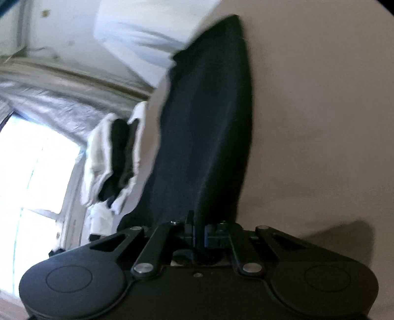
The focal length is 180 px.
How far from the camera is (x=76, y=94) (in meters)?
1.095

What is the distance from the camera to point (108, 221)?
31.76 inches

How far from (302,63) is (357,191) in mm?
127

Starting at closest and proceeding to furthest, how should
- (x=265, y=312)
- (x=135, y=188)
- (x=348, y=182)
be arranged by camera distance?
1. (x=265, y=312)
2. (x=348, y=182)
3. (x=135, y=188)

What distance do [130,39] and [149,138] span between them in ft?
2.374

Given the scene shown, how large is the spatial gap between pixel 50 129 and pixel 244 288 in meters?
1.589

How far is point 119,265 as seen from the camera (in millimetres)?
57

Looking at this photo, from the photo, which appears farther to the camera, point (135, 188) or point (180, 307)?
point (135, 188)

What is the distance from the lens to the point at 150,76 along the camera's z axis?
103.8 cm

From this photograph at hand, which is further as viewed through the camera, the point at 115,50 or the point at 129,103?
the point at 129,103

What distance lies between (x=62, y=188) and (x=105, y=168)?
0.915 meters

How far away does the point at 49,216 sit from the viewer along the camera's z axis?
92.6 centimetres

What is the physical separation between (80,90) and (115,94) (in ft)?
0.986

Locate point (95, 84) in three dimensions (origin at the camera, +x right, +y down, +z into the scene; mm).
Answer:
(-856, -708, 1196)

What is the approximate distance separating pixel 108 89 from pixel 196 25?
0.912 metres

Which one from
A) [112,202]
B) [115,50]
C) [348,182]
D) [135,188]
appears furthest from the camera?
[115,50]

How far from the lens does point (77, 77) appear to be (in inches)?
44.25

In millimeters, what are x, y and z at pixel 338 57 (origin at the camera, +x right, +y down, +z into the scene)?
(114, -93, 96)

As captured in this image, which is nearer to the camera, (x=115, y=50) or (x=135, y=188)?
(x=135, y=188)

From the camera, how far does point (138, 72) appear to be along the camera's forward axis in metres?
1.020

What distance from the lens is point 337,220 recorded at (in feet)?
0.286

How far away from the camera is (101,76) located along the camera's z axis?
4.037 ft

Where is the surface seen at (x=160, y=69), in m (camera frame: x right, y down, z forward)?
(-0.250, -0.633, 1.002)
